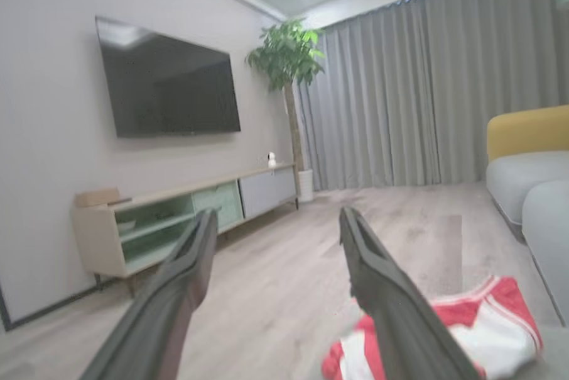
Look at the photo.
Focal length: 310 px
<question>In a horizontally flipped copy of this photo, is the dark TV at (168, 74) to the left or right of the tall leafy plant at (283, 58)? Answer in JSON.</question>
<answer>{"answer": "right"}</answer>
<question>In a 1x2 grid whose cells are indexed by increasing x, which cell contains the dark TV at (168, 74), column 0 or column 1? Answer in JSON.</question>
<answer>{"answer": "column 0"}</answer>
